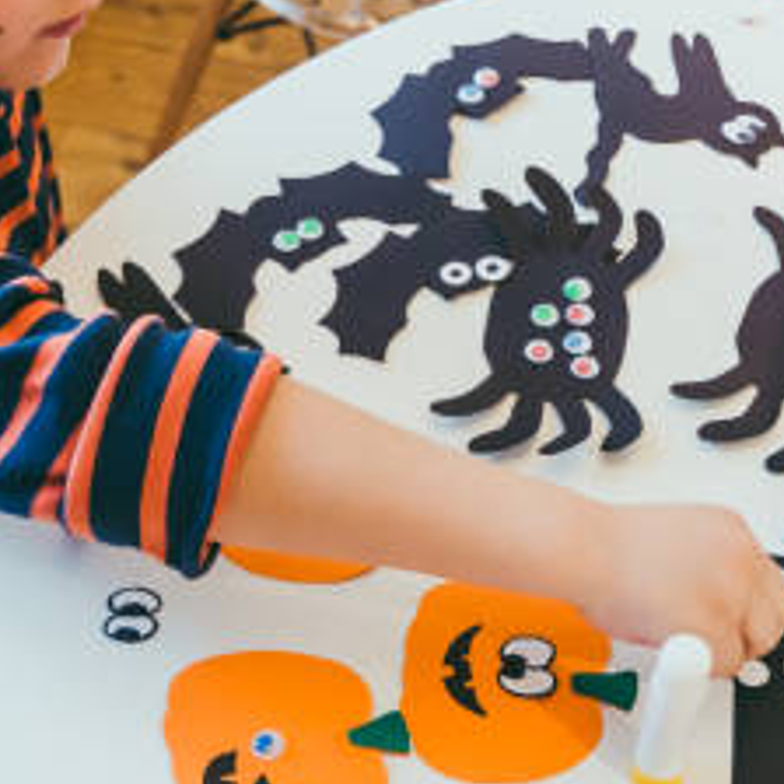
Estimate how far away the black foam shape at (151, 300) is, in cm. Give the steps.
Edge pixels: (98, 271), (255, 348)
Actual size ≈ 8.5 cm
Apparent size = √((255 - 98)² + (348 - 271)²) = 175 px
Focal length ≈ 1780 px
Depth = focal length × actual size / apparent size = 1780 × 8.5 / 175 = 86.5 cm
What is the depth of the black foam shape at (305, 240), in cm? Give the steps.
Edge pixels: (190, 318), (420, 178)
Actual size ≈ 13.9 cm
Apparent size = √((420 - 190)² + (318 - 178)²) = 269 px
Depth = focal length × actual size / apparent size = 1780 × 13.9 / 269 = 92.0 cm
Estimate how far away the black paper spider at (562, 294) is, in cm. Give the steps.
Edge pixels: (547, 172), (547, 456)
Actual size ≈ 14.1 cm
Apparent size = 456 - 172 = 284 px
Depth = focal length × actual size / apparent size = 1780 × 14.1 / 284 = 88.4 cm
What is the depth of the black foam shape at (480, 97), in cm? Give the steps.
Edge pixels: (395, 168), (579, 42)
Actual size ≈ 12.5 cm
Apparent size = √((579 - 395)² + (168 - 42)²) = 223 px
Depth = focal length × actual size / apparent size = 1780 × 12.5 / 223 = 99.8 cm
